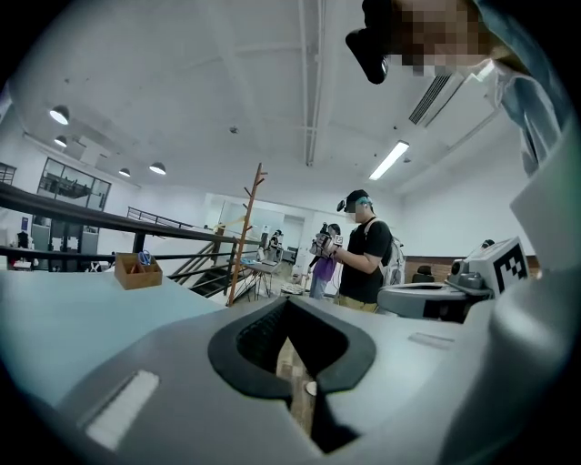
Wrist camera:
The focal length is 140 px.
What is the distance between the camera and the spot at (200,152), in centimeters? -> 375.6 centimeters
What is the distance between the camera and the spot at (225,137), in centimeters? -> 315.6 centimeters
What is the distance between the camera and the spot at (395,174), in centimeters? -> 281.9 centimeters
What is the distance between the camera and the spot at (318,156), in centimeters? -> 321.1 centimeters
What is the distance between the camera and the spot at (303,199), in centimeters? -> 363.8 centimeters
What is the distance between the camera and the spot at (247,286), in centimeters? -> 258.5 centimeters
